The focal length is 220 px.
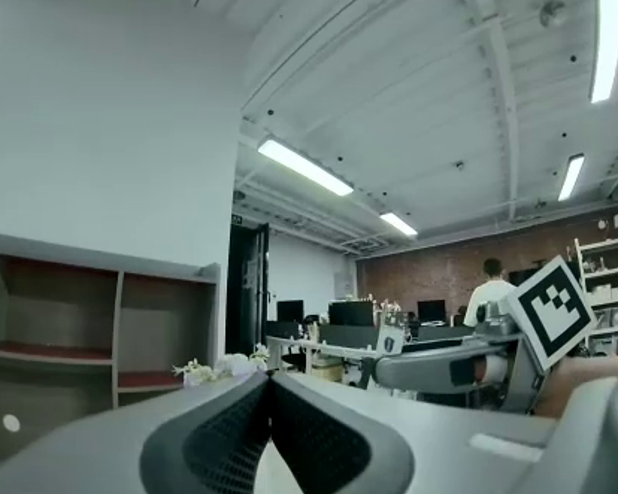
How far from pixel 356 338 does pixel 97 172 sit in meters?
2.630

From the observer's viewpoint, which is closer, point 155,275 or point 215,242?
point 155,275

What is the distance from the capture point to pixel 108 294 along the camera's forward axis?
44.3 cm

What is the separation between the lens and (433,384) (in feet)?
0.477

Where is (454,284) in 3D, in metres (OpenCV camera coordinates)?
(3.154, 0.756, 4.540)

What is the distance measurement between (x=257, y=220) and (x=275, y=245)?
64.3cm

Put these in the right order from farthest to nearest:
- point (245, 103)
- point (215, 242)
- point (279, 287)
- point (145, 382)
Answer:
1. point (279, 287)
2. point (245, 103)
3. point (215, 242)
4. point (145, 382)

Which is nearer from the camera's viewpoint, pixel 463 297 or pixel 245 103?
pixel 245 103

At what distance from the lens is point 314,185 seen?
3.194 meters

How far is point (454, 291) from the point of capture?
14.801 ft

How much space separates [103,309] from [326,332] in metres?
2.644

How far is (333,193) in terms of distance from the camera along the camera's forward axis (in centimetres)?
342.2

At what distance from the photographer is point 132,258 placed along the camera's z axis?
513 mm

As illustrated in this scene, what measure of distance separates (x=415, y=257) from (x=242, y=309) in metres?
4.046

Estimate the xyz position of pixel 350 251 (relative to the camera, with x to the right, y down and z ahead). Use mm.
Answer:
(1010, 106, 5576)

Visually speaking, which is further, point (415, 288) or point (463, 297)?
point (415, 288)

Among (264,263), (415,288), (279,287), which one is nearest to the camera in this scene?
(264,263)

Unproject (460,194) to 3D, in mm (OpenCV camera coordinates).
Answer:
(2465, -855, 3398)

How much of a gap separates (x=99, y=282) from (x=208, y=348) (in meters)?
0.351

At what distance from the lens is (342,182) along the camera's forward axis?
2.340 meters

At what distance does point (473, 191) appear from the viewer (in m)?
3.280

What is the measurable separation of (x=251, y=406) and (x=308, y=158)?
6.797ft

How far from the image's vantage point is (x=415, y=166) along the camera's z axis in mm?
2776
